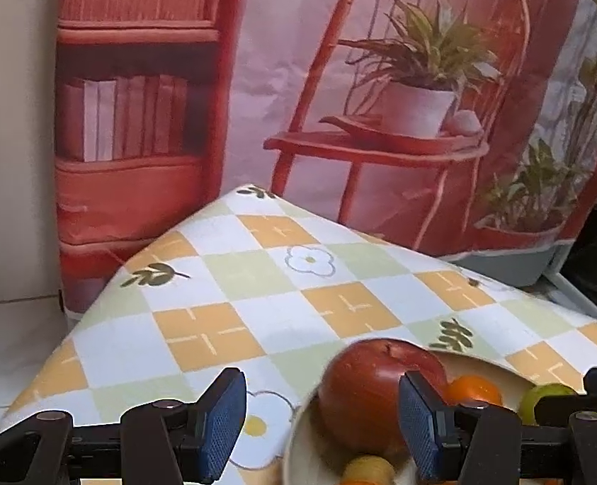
From where the picture was taken, the spot at x=98, y=461 is about 9 centimetres away.
In the comparison between the spot at x=106, y=122 and the spot at x=229, y=311, the closer to the camera is the spot at x=229, y=311.
distance from the spot at x=94, y=321 to the spot at x=229, y=311 is roughly 9 centimetres
Checking the spot at x=451, y=466 against the spot at x=362, y=394, the farther from the camera turns out to be the spot at x=362, y=394.
Seen from the camera, of the spot at x=25, y=96 and the spot at x=94, y=321 the further one is the spot at x=25, y=96.
